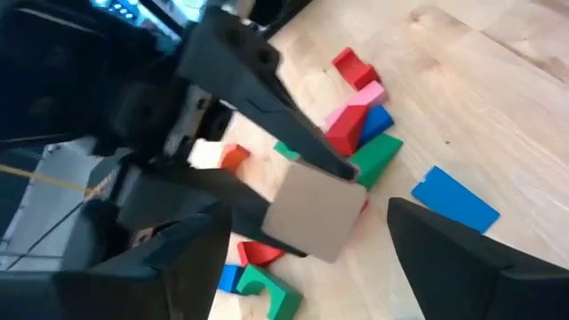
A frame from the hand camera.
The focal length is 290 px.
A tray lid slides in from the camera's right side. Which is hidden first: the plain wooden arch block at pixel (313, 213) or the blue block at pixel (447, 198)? The blue block.
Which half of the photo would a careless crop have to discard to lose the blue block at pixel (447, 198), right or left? Right.
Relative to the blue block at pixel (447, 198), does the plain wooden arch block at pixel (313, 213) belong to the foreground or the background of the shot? The foreground.
